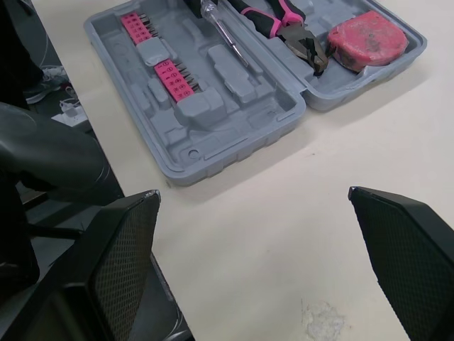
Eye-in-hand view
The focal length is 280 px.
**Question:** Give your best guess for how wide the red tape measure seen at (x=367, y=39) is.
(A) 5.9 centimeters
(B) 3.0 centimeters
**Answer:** (A) 5.9 centimeters

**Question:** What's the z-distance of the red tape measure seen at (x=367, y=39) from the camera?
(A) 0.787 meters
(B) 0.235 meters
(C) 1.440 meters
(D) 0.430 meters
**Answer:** (B) 0.235 meters

